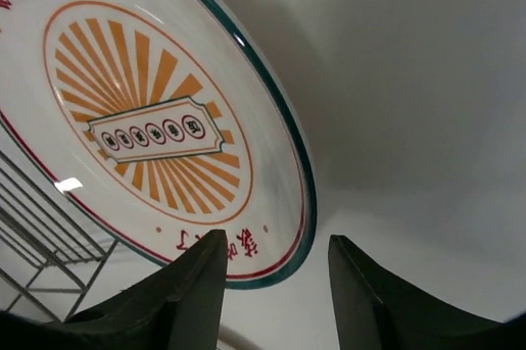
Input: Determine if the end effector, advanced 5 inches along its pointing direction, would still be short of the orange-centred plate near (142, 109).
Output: no
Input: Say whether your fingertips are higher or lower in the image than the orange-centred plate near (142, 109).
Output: lower
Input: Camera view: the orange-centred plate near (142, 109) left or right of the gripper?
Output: left
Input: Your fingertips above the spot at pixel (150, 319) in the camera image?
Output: yes
